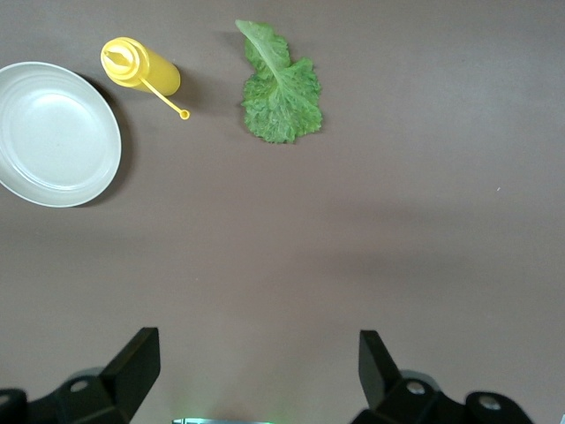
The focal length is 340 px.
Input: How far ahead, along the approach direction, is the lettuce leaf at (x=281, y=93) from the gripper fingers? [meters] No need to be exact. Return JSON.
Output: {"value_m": 0.33}
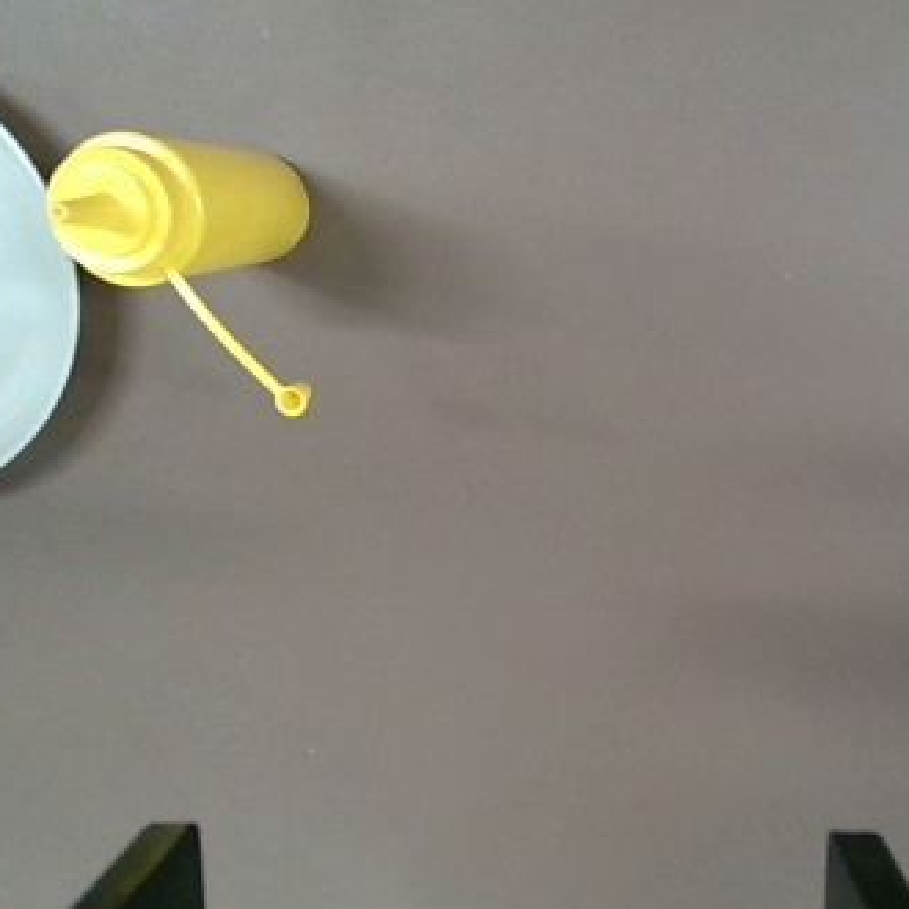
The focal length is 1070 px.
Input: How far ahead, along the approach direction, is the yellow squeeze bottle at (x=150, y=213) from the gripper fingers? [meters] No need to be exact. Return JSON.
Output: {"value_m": 0.17}
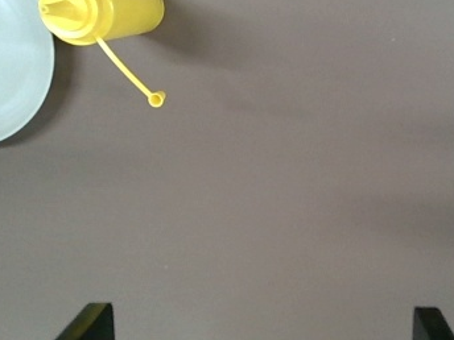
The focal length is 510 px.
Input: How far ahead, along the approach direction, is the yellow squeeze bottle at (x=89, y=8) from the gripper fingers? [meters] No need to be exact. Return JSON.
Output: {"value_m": 0.17}
